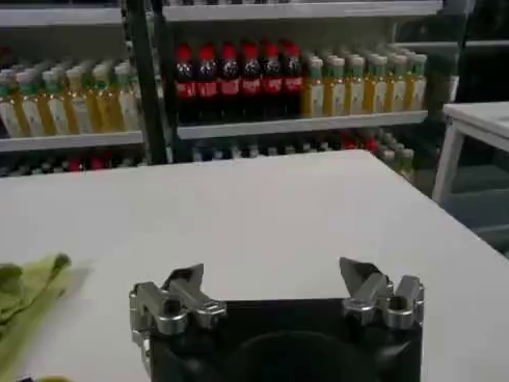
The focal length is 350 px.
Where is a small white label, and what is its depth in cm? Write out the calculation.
Location: (31, 113)
Opposite edges: (28, 101), (39, 135)
Apparent size = √((39 − 28)² + (135 − 101)²) = 36 px
True size ≈ 10.8 cm
Distance from the camera = focal length × true size ÷ apparent size = 350 × 10.8 ÷ 36 = 105.0 cm
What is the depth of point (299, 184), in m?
0.601
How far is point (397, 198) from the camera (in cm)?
54.8
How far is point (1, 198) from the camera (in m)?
0.564
